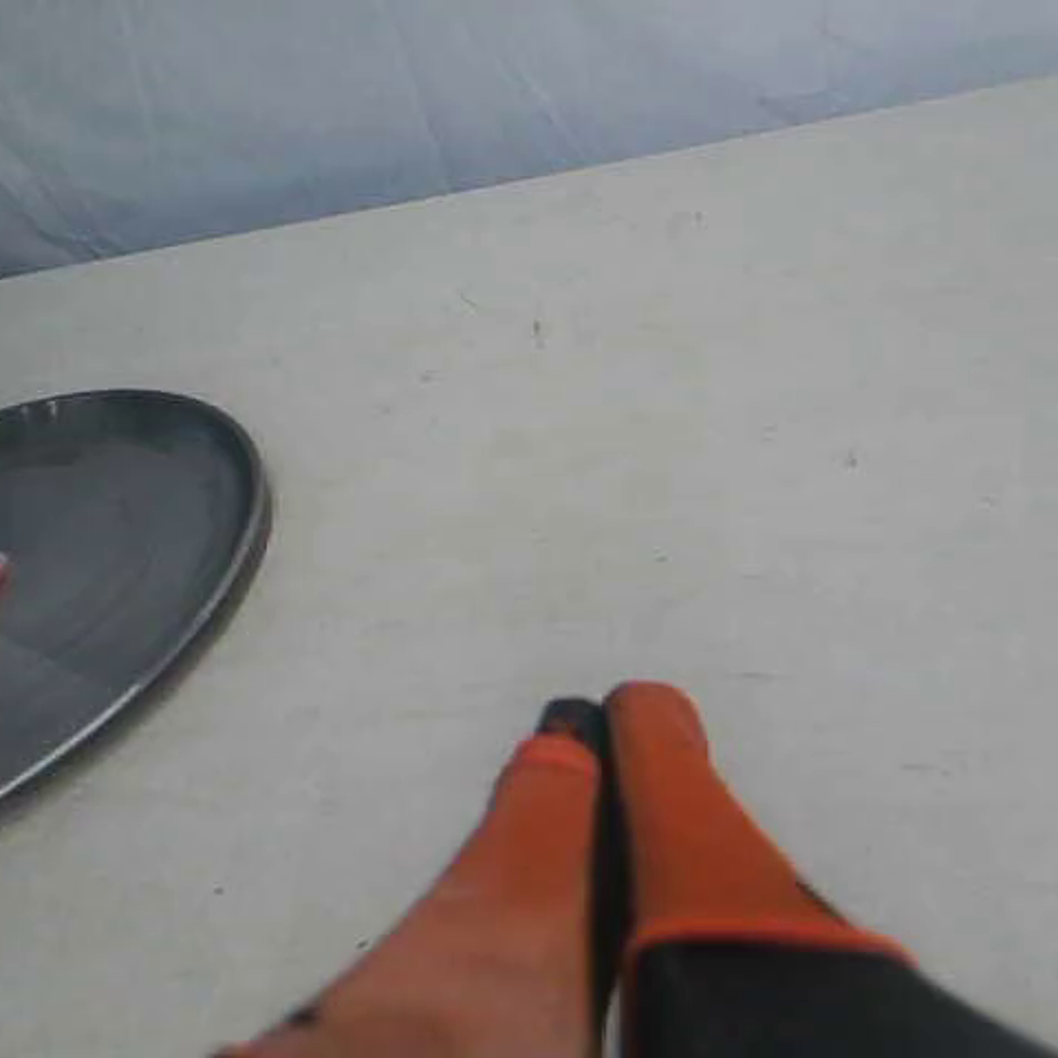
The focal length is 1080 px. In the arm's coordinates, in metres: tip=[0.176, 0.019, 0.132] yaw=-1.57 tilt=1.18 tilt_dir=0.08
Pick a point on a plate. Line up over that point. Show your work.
Plate: at (142, 508)
Where the gripper would land: below the image
Error right in the image ≈ -0.217 m
Error up in the image ≈ 0.257 m
Image right, in the arm's axes = (cos(yaw), sin(yaw)) = (cos(-1.57), sin(-1.57)) = (0.001, -1.000)
Image up, in the arm's axes = (-sin(yaw), cos(yaw)) = (1.000, 0.001)
Move = error right · image right + error up · image up = -0.217 · (0.001, -1.000) + 0.257 · (1.000, 0.001) = (0.257, 0.217) m
Target = tip + move = (0.176, 0.019) + (0.257, 0.217) = (0.433, 0.236) m
Distance to move = √(0.257² + 0.217²) = 0.336 m
Lined up before moving (within 0.02 m)? 0.336 ≥ 0.02, so no
